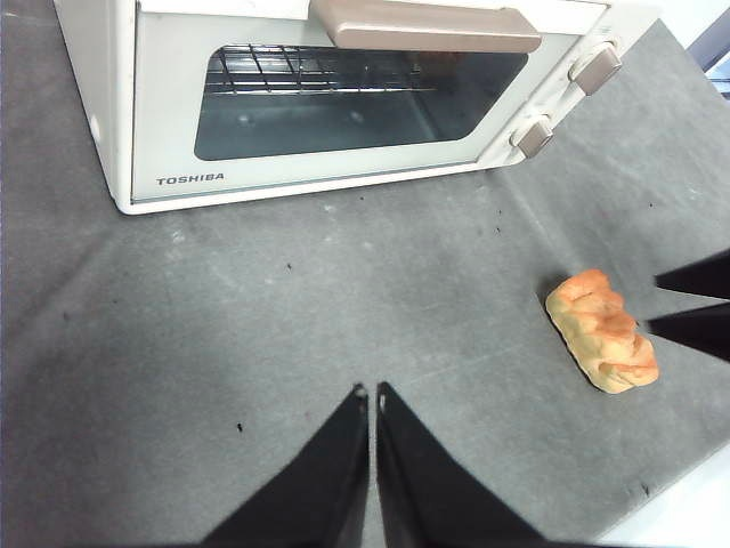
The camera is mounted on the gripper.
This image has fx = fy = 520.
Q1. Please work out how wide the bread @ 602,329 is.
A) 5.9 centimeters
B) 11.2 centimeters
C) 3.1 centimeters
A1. A

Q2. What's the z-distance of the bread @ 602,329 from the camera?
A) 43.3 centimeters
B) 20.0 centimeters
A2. A

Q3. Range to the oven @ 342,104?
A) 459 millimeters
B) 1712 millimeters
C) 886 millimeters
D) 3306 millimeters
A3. A

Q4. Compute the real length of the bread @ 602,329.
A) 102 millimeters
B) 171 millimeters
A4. A

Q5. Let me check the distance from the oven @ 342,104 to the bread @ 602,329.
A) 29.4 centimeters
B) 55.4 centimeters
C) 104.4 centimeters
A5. A

